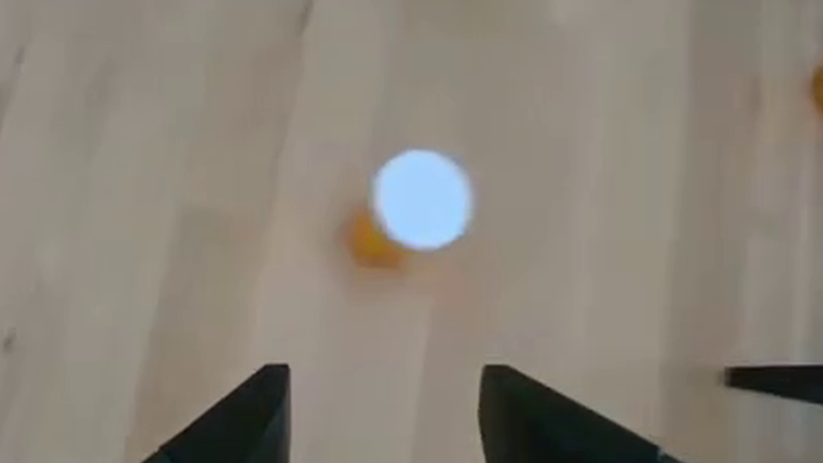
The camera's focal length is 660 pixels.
Is the tool tip left of the bottle at (414, 203)?
yes
How much further along its pointing direction must the tool tip go to reach the level of the bottle at (414, 203)? Use a full sentence.
Along the tool axis, the bottle at (414, 203) sits beyond the tool tip by 19.0 cm.
